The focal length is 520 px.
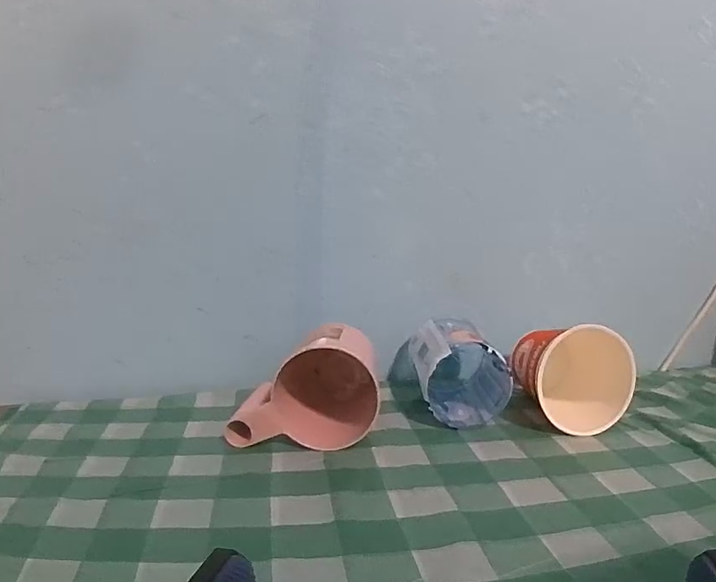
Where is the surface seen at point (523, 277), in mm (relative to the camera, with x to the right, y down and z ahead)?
(164, -16, 504)

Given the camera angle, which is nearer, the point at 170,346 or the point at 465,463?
the point at 465,463

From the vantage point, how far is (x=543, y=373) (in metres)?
0.39

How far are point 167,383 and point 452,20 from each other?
426mm

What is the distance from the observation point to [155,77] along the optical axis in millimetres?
416

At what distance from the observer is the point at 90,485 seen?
0.943ft

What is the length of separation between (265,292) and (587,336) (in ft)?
0.91

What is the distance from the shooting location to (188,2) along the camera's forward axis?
1.337 feet

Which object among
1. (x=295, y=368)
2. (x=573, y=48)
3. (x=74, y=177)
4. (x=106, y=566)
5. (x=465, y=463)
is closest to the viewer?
(x=106, y=566)

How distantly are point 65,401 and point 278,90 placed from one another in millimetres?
334

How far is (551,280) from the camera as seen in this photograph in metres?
0.51

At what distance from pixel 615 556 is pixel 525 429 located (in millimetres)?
170

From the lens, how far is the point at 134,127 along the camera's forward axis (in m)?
0.42

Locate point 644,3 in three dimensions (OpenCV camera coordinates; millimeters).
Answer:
(299, -355, 472)

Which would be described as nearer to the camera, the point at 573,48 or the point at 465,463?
the point at 465,463

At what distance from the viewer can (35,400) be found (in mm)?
435

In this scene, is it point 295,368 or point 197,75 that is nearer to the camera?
point 295,368

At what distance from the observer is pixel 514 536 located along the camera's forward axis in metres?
0.24

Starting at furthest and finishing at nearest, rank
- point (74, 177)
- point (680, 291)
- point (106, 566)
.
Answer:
point (680, 291), point (74, 177), point (106, 566)

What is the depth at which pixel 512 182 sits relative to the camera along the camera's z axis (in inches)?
19.13

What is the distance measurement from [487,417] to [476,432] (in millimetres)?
23

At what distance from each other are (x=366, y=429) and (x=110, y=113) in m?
0.35

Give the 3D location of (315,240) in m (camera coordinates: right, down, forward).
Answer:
(-0.039, -0.046, 0.464)
